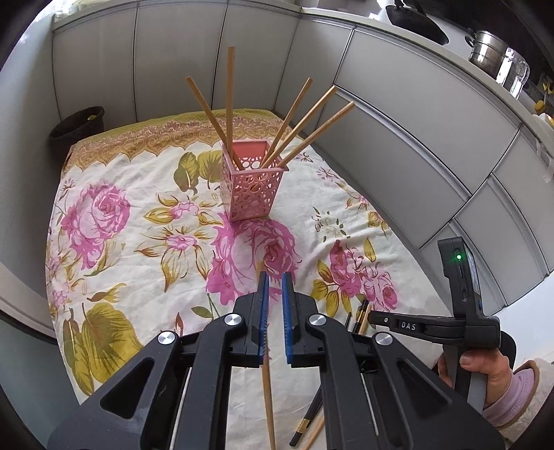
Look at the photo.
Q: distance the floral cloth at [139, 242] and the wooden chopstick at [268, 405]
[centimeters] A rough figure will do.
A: 27 centimeters
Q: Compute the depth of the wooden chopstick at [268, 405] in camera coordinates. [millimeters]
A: 172 millimeters
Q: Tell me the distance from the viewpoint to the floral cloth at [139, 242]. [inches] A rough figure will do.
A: 10 inches
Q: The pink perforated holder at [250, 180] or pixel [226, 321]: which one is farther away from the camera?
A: The pink perforated holder at [250, 180]
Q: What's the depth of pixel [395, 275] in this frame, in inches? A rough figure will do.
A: 13 inches
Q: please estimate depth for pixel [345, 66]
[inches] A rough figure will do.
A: 27 inches
